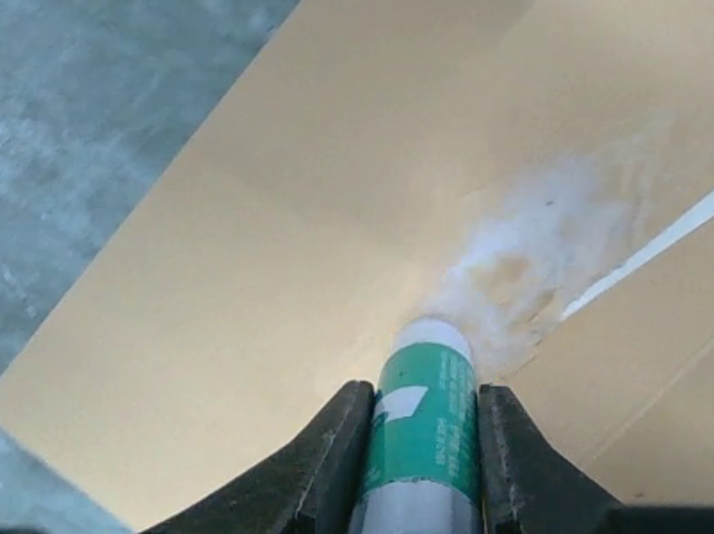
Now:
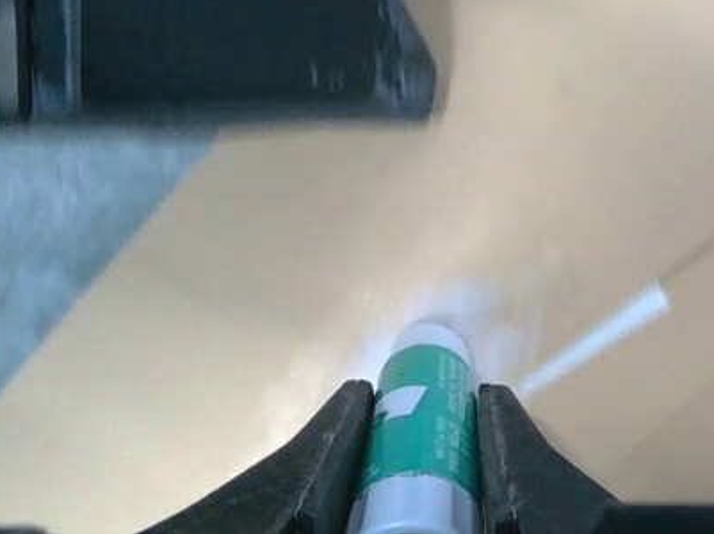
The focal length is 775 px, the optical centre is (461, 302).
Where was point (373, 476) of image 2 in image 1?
moved
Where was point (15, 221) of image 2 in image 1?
[72, 81]
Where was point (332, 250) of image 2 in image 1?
[437, 120]
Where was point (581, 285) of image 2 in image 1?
[700, 166]
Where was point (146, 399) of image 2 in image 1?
[215, 285]
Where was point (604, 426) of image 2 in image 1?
[711, 317]
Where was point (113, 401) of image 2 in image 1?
[176, 286]
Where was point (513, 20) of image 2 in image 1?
out of view
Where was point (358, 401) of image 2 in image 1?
on the gripper
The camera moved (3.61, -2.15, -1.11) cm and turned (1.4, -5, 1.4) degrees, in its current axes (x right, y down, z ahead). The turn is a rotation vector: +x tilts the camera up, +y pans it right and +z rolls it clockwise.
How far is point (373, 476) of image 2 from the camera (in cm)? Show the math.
Match in image 1: it moved, so can't triangulate
Estimated depth ≈ 11.2 cm
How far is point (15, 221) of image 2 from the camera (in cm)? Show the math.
Match in image 1: (72, 81)
Lens distortion: small
With the camera's turn undone = (72, 81) rotated by (-1.4, 5, -1.4) degrees = (151, 118)
Parallax in x = 151 - 15 = 136 px
Pixels from centre = 151 - 461 = -310 px
Depth = (focal length × move right - pixels from centre × move ahead) / parallax = (775 × 3.61 - (-310) × (-1.11)) / 136 = (2797.75 - 344.1) / 136 = 2453.65 / 136 = 18.0 cm
